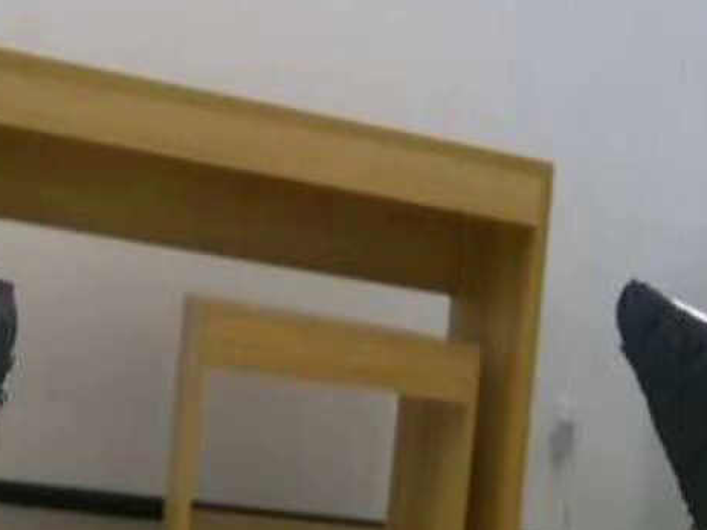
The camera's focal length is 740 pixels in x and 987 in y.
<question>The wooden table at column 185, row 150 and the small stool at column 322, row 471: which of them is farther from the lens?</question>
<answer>The small stool</answer>
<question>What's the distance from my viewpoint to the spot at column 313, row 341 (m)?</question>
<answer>1.40 m</answer>
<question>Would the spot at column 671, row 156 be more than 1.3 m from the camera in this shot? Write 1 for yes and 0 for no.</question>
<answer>1</answer>
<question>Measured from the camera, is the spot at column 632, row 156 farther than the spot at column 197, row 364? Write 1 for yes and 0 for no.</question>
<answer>1</answer>
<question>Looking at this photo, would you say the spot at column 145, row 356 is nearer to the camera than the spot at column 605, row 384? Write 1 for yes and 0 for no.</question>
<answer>1</answer>
